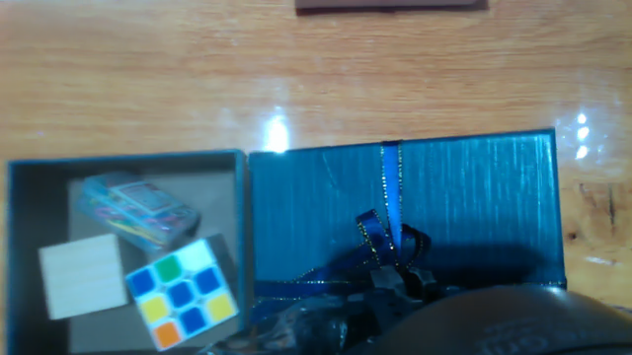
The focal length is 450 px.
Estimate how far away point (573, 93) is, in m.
0.37
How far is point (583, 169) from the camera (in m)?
0.37
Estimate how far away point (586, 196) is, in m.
0.37
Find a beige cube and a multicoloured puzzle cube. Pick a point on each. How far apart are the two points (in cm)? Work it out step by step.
Beige cube: pixel (84, 276), depth ~ 29.6 cm
Multicoloured puzzle cube: pixel (183, 294), depth ~ 29.2 cm
Difference in the image plane ~ 6.7 cm
Depth difference = 29.6 - 29.2 = 0.4 cm
Distance = sqrt(difference in the image plane**2 + depth difference**2) = sqrt(6.7**2 + 0.4**2) = 6.7 cm
